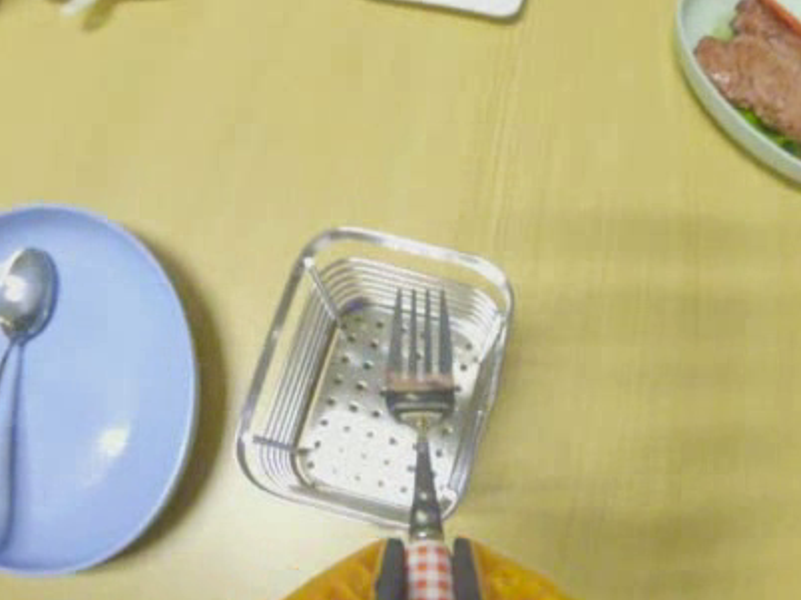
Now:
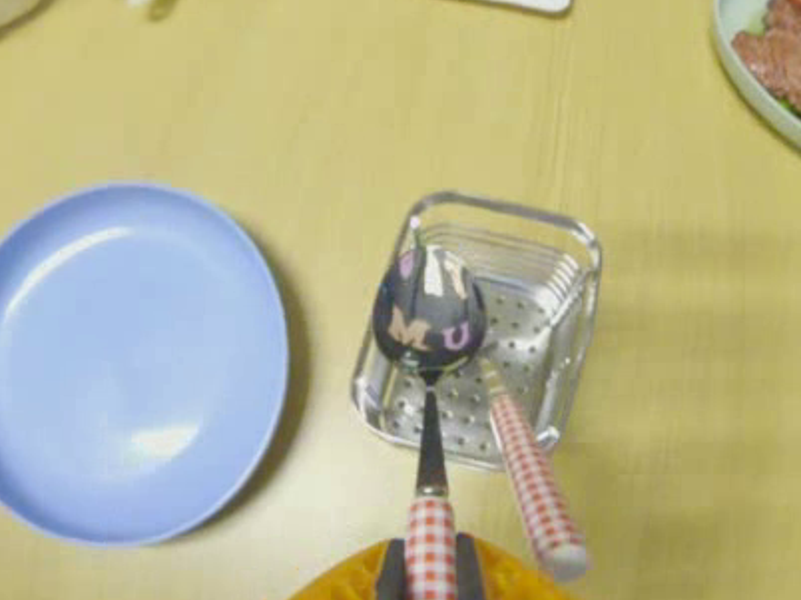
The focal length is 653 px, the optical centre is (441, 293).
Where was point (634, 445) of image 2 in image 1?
[580, 477]
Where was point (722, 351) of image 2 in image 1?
[669, 384]
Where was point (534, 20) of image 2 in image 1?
[481, 27]
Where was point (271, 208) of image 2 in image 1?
[194, 228]
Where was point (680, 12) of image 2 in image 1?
[640, 17]
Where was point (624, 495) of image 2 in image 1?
[557, 538]
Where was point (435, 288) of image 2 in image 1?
moved
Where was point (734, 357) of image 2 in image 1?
[682, 391]
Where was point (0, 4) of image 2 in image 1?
out of view
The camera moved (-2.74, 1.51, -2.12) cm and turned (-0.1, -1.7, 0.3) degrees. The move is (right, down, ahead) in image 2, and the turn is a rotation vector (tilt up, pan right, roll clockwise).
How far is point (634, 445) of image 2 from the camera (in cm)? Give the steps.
In image 1: (580, 477)
Lens distortion: too large to triangulate
Depth ≈ 30.7 cm
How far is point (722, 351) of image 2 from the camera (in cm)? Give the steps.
In image 1: (669, 384)
Lens distortion: too large to triangulate
Depth ≈ 32.5 cm
